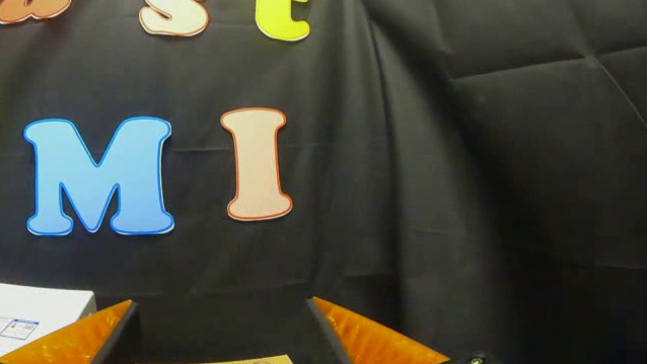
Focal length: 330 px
Depth-wise, of the point at column 476, row 313 and the point at column 86, row 308, the nearer is the point at column 86, row 308.
From the look of it, the point at column 285, row 208 is 82 cm from the camera.
The point at column 466, row 98 is at a depth of 62 cm.
The point at column 476, row 293 sits 59 cm from the camera.
From the viewpoint of this photo, the point at column 53, row 210 is 53 cm away.
From the look of it, the point at column 355, row 78 is 89 cm from the camera.
